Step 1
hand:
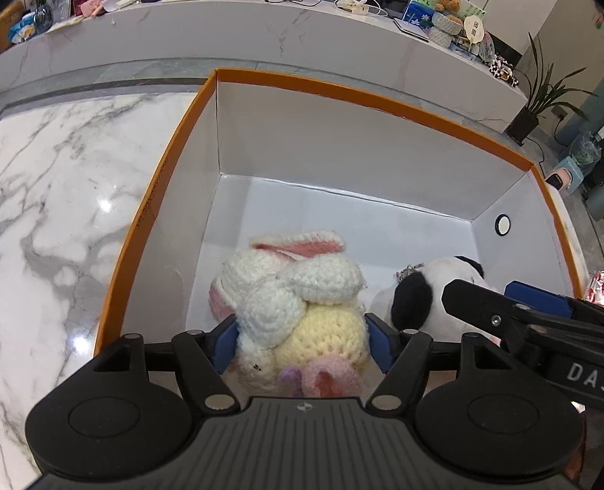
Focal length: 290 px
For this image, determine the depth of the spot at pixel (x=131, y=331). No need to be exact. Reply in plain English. 0.10 m, roughly.
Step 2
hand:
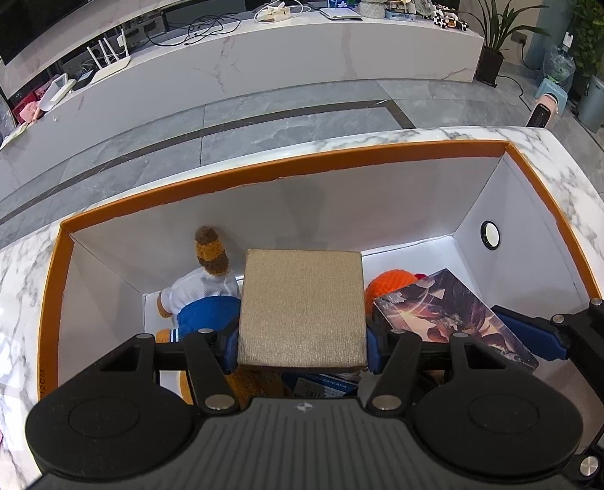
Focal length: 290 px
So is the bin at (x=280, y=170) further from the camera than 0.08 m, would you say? Yes.
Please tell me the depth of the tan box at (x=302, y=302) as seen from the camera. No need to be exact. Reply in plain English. I'd estimate 0.12 m.
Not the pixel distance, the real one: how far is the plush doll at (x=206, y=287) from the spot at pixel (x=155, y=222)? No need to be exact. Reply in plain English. The distance is about 0.05 m.
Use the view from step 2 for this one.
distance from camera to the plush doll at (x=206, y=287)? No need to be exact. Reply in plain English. Depth: 0.15 m.
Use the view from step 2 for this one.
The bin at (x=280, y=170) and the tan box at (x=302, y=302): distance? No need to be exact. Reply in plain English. About 0.06 m, straight-line.
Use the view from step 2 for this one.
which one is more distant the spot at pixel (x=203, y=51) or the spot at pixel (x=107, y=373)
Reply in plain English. the spot at pixel (x=203, y=51)
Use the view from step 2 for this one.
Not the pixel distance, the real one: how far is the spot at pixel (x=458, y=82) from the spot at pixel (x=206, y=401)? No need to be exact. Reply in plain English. My estimate is 1.64 m.
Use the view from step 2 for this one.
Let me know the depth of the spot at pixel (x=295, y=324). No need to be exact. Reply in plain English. 0.12 m.
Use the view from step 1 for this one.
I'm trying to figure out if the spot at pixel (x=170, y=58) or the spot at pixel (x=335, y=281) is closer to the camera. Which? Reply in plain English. That's the spot at pixel (x=335, y=281).
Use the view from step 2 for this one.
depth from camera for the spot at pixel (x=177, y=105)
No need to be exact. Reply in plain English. I'd estimate 1.02 m.
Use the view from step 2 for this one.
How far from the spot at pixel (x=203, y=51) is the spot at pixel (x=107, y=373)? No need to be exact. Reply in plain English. Just about 1.15 m.
